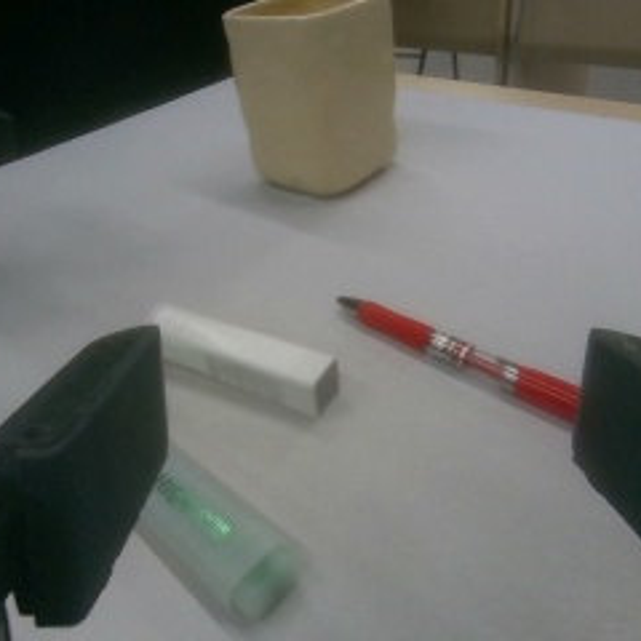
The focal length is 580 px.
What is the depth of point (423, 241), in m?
0.328
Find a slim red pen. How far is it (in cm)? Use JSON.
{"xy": [527, 383], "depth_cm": 22.1}
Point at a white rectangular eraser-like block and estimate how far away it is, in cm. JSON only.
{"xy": [252, 361], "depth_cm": 23.7}
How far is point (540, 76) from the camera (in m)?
1.695
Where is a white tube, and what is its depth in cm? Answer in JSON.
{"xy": [206, 530], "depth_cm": 18.0}
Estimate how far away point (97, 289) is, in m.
0.330
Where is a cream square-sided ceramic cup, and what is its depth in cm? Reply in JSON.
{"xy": [311, 46], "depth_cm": 32.3}
